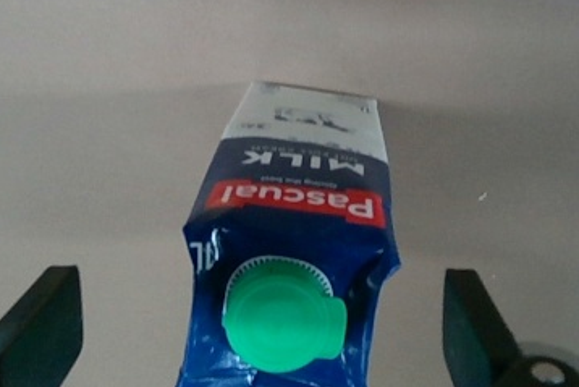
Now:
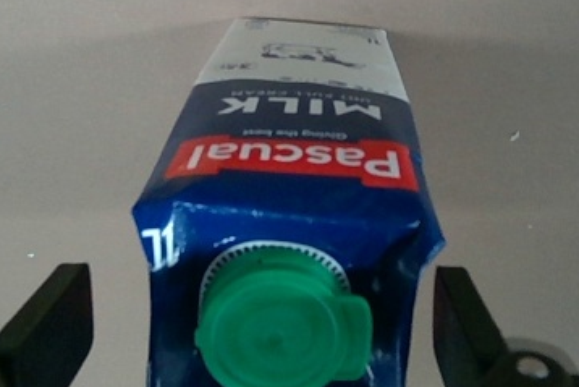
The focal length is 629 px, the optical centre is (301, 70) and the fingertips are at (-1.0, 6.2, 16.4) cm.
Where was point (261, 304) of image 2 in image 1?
[269, 300]
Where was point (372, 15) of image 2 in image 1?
[366, 85]
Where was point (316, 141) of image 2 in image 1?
[314, 188]
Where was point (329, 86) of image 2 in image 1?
[326, 147]
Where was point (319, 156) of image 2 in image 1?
[316, 199]
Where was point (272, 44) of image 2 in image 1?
[282, 108]
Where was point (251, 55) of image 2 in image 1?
[266, 117]
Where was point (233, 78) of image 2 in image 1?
[252, 135]
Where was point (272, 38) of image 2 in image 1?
[282, 102]
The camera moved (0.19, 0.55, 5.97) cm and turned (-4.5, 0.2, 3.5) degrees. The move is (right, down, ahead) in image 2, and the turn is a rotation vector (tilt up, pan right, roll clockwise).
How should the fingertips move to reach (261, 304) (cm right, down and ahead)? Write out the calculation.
Same point in image 1: (269, 300)
Lens distortion: small
With the camera's turn undone = (269, 300) rotated by (4.5, -0.2, -3.5) degrees = (280, 247)
Parallax in y = 247 − 304 = -57 px
Pixels from centre = 247 − 70 = 177 px
Depth = (focal length × move down − pixels from centre × move ahead) ÷ parallax = (629 × 0.55 − 177 × 5.97) ÷ (-57) = (345.95 − 1056.69) ÷ (-57) = -710.74 ÷ (-57) = 12.5 cm
Right of the camera = (x − centre x) × depth ÷ focal length = (261 − 301) × 12.5 ÷ 629 = -0.8 cm
Down from the camera = (y − centre y) × depth ÷ focal length = (304 − 70) × 12.5 ÷ 629 = 4.7 cm
Offset = (right, down, depth) − fingertips = (-0.8, 4.7, 12.5) − (-1.0, 6.2, 16.4) = (0.2, -1.5, -3.9) cm
Would closing now pinch that exact spot? no
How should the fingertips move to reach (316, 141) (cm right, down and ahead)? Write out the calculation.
Same point in image 1: (314, 188)
Lens distortion: small
With the camera's turn undone = (314, 188) rotated by (4.5, -0.2, -3.5) degrees = (317, 137)
Parallax in y = 137 − 141 = -4 px, too small to triangulate
Depth by eye ≈ 15.9 cm
Right of the camera = (x − centre x) × depth ÷ focal length = (316 − 301) × 15.9 ÷ 629 = 0.4 cm
Down from the camera = (y − centre y) × depth ÷ focal length = (141 − 70) × 15.9 ÷ 629 = 1.8 cm
Offset = (right, down, depth) − fingertips = (0.4, 1.8, 15.9) − (-1.0, 6.2, 16.4) = (1.4, -4.4, -0.5) cm
Would closing now pinch that exact spot? no
